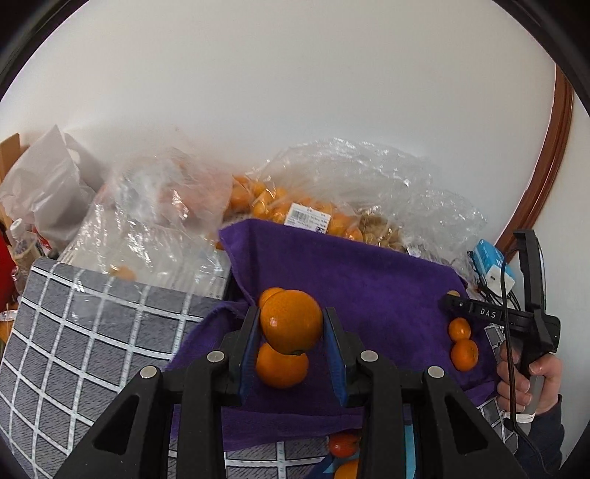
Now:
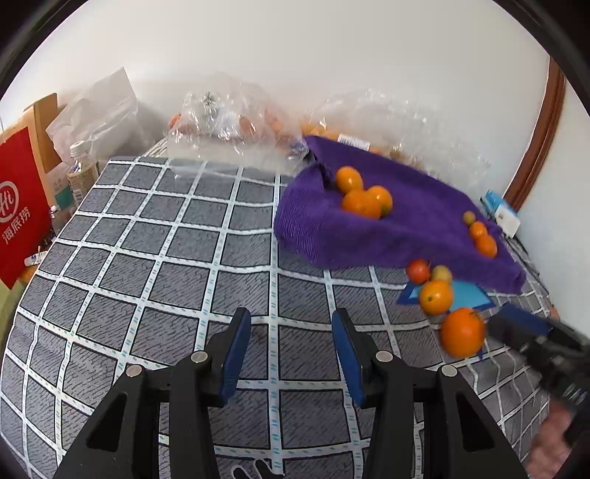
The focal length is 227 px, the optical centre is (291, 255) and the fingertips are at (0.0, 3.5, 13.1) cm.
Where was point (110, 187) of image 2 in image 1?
[32, 307]
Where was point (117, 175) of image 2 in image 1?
[38, 290]
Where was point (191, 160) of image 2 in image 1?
[98, 274]
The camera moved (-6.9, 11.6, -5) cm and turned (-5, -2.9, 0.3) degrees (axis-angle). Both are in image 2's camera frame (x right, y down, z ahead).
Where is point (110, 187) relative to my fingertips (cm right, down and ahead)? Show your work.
Match in image 1: (32, 307)
Lens distortion: too large to triangulate
Depth ≈ 17.4 cm
Right of the camera ≈ -19.0 cm
Down from the camera ≈ -7.1 cm
Offset = (right, down, depth) − fingertips = (-19.0, -7.1, 17.4) − (0.0, 3.5, 13.1) = (-19.0, -10.6, 4.3) cm
Between the fingers? no
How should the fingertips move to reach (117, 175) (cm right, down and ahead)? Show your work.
Match in image 1: (38, 290)
Lens distortion: too large to triangulate
Depth ≈ 18.4 cm
Right of the camera ≈ -19.1 cm
Down from the camera ≈ -8.8 cm
Offset = (right, down, depth) − fingertips = (-19.1, -8.8, 18.4) − (0.0, 3.5, 13.1) = (-19.1, -12.3, 5.3) cm
Between the fingers? no
